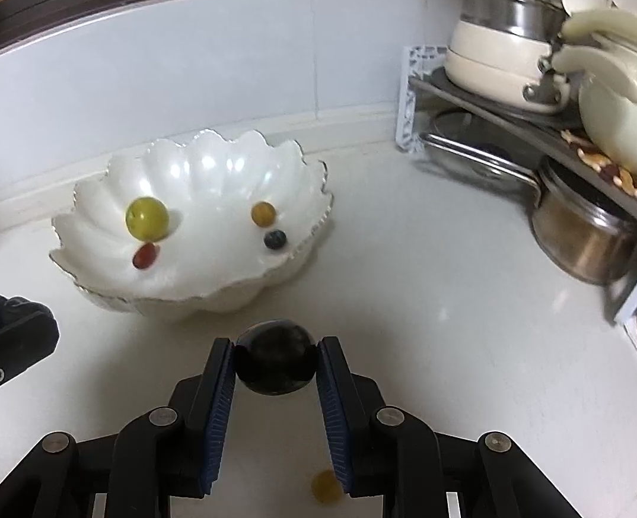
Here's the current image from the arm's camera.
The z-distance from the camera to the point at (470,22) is 34.8 centimeters.
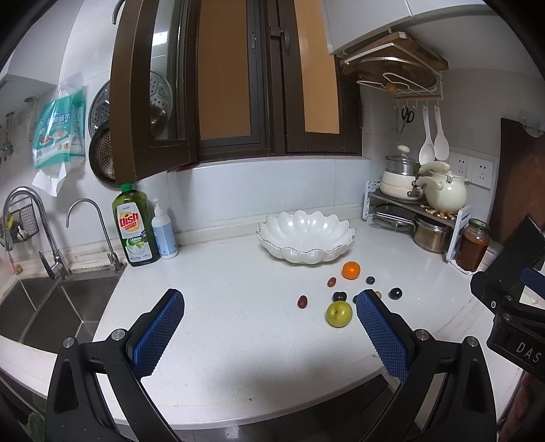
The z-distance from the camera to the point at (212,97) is 65.6 centimeters.
